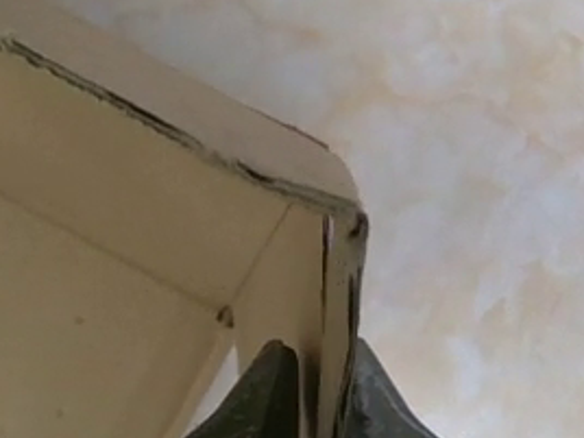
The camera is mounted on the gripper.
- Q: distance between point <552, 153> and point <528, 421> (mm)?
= 107
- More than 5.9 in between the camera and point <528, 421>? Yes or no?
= yes
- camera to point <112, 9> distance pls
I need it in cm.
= 37.0
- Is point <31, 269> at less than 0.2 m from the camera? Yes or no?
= no
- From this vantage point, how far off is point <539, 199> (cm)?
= 37.3
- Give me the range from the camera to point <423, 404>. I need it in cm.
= 36.8
